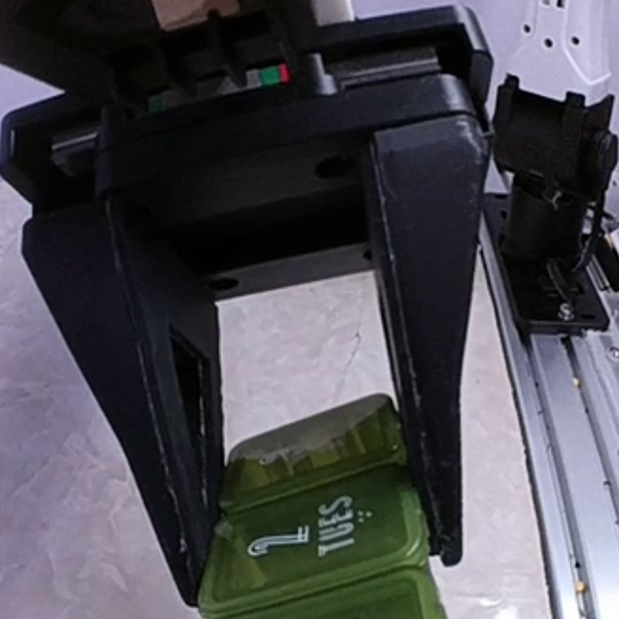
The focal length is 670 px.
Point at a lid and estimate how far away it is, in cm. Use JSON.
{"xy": [346, 531], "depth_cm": 10.9}
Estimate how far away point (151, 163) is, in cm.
11.4
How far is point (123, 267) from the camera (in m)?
0.114
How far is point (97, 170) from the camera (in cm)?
11.7
